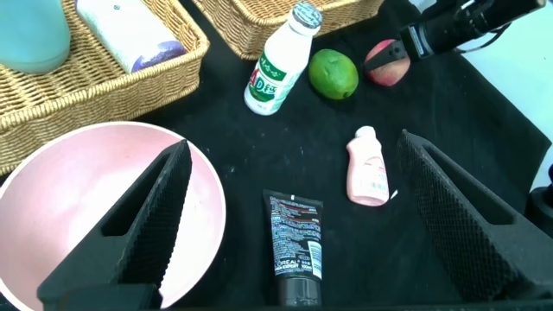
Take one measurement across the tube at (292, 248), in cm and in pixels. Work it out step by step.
Actual size ~ 5.1 cm
Opposite edges: (272, 248), (321, 248)
Size in the image = 321 - 272 = 49 px
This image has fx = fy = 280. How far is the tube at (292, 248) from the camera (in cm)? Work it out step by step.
Distance = focal length * actual size / size in the image = 280 * 5.1 / 49 = 29.1 cm
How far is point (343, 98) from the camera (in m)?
0.441
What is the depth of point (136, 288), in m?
0.057
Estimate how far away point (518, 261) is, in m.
0.065
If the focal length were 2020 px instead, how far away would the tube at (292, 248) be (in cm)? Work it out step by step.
Distance = focal length * actual size / size in the image = 2020 * 5.1 / 49 = 210.2 cm
